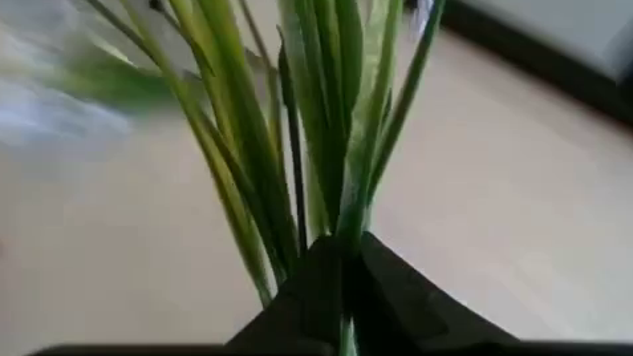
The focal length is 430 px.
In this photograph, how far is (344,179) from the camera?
10.3 cm

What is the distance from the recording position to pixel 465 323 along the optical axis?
0.209 ft

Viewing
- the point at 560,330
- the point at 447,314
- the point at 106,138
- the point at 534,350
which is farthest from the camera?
the point at 106,138

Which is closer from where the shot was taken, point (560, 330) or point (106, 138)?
point (560, 330)

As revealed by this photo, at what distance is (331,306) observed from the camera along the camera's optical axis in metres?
0.068

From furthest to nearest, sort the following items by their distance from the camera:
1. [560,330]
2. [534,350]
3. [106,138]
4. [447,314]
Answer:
1. [106,138]
2. [560,330]
3. [447,314]
4. [534,350]

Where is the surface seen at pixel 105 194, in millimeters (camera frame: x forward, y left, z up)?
(330, 167, -13)

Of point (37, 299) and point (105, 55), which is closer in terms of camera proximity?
point (37, 299)

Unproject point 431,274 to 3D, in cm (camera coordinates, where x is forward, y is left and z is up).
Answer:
(26.9, -7.2, -6.0)

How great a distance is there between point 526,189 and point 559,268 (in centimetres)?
5.3

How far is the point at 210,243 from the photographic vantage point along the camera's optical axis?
0.983ft

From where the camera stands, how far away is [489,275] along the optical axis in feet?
0.866

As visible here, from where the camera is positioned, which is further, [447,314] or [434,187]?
[434,187]

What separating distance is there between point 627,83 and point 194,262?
1.046 ft

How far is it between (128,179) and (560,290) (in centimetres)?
30.9

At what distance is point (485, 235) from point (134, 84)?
0.306 metres

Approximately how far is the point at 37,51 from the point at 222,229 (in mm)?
281

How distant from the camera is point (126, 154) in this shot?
0.343m

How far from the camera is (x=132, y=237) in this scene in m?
0.311

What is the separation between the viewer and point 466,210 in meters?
0.283

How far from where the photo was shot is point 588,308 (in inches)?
9.78

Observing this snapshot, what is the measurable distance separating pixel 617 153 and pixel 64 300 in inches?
15.37

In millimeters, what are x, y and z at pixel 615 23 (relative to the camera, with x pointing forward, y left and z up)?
(318, -214, 111)
